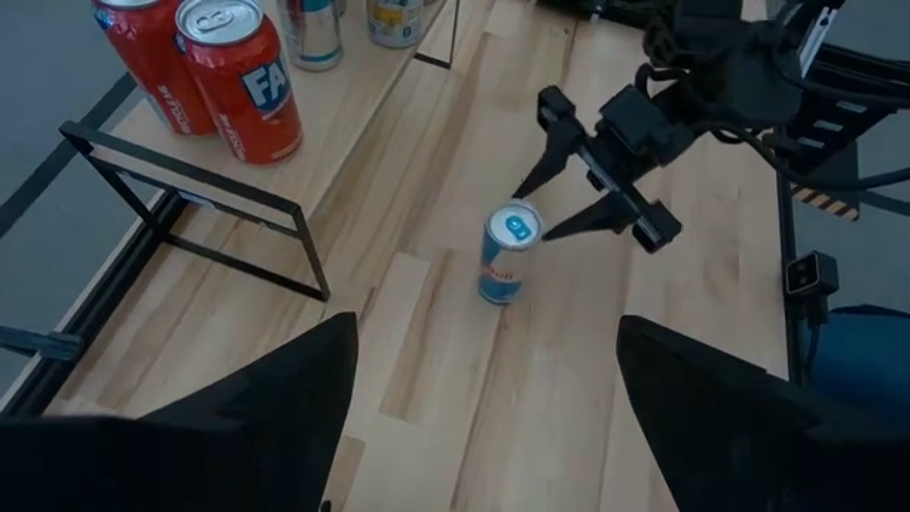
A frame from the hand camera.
From the camera's view, which side of the red can @ [137, 23] should I push, left or right, to slide it toward the canned beverage @ [514, 228]?
Answer:
left
Is the gripper's horizontal pixel coordinate larger or smaller than the red can @ [137, 23]'s, when x is measured from the left edge of the camera image?
Answer:
larger
